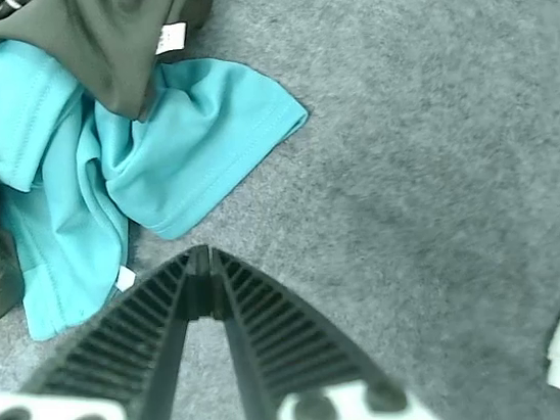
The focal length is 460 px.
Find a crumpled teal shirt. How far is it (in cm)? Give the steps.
Location: (157, 165)
Endpoints: (11, 42), (179, 235)
Apparent size = sqrt((179 - 11)^2 + (235 - 42)^2) = 256 px
True size: about 12.7 cm
Depth = focal length * true size / apparent size = 460 * 12.7 / 256 = 22.8 cm
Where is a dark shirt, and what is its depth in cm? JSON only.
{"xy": [65, 6], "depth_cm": 20.5}
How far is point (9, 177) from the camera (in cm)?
23.7
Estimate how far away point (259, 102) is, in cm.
26.4
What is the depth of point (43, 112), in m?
0.217
